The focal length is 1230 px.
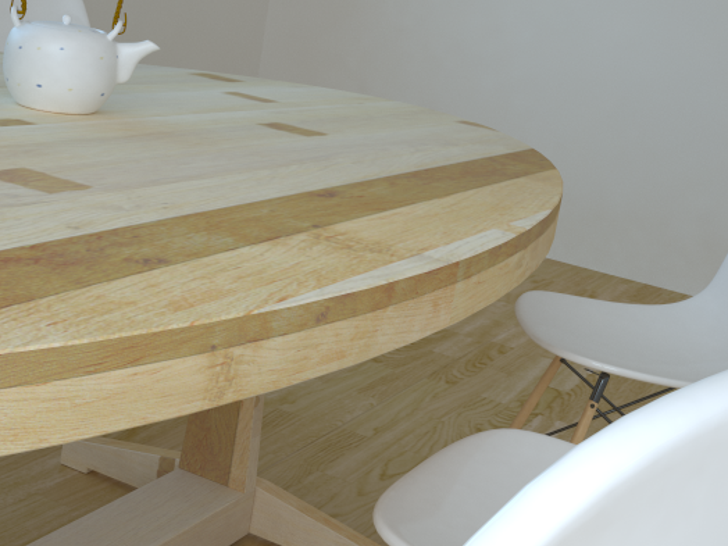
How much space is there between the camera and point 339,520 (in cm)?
225

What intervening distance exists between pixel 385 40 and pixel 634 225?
1.22m

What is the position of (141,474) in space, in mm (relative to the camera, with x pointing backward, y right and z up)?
(-2209, -391, -350)

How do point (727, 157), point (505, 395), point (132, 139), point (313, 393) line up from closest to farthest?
point (132, 139) < point (313, 393) < point (505, 395) < point (727, 157)

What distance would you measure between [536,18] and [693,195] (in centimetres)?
87

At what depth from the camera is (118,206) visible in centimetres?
112

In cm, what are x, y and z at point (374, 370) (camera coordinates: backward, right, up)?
(-308, 3, -24)

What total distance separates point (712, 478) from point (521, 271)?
107cm

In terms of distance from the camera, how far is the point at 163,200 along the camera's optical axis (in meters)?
1.18

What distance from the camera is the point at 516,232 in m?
1.30

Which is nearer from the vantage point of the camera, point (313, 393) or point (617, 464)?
point (617, 464)

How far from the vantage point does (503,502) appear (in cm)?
131

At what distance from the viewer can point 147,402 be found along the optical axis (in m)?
0.82

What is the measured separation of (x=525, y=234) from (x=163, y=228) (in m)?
0.44

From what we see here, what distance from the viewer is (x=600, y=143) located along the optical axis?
14.8ft

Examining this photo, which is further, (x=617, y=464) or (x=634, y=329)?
(x=634, y=329)

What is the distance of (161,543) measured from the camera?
1.87 m

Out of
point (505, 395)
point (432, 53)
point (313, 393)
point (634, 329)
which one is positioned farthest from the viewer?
point (432, 53)

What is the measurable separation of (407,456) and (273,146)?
45.2 inches

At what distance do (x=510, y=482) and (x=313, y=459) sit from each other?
1182mm

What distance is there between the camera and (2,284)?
2.77 ft

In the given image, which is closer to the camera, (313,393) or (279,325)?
(279,325)

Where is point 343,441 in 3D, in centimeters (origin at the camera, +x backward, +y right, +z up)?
(-261, -4, -35)
